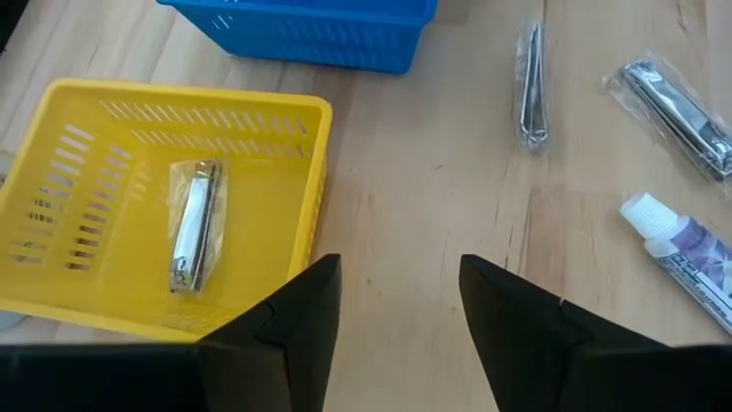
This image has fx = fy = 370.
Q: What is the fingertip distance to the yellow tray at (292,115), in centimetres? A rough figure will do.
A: 11
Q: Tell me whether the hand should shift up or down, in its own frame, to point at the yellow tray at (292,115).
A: up
